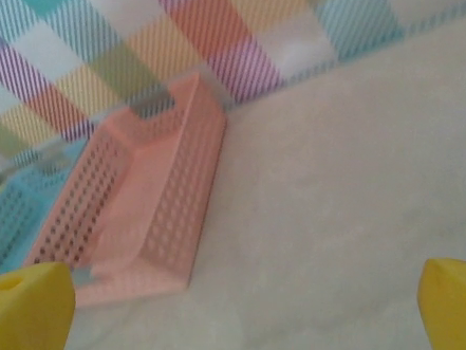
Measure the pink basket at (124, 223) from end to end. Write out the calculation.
Physical size ≈ 30.6 cm
Endpoints: (90, 304), (203, 82)
Size in pixels = sqrt((203 - 90)^2 + (304 - 82)^2) = 249 px
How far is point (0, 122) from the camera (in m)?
0.784
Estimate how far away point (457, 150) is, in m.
0.360
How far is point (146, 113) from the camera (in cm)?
65.4
